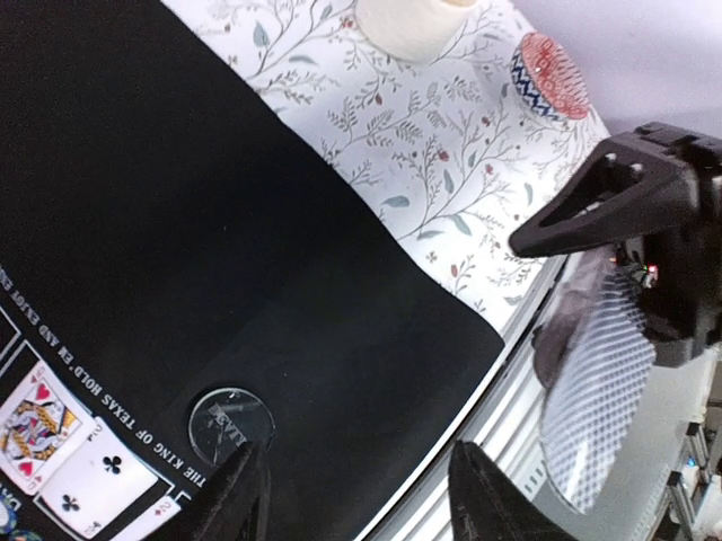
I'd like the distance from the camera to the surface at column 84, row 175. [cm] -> Its depth is about 22.4 centimeters.
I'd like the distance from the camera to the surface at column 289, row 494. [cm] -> Its depth is about 24.3 centimeters.
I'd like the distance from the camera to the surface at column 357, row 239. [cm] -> Its depth is about 29.5 centimeters.
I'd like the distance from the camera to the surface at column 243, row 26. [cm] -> Its depth is about 28.7 centimeters.
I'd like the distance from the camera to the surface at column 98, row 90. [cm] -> Its depth is about 23.2 centimeters.
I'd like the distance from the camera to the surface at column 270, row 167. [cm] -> Its depth is about 27.8 centimeters.
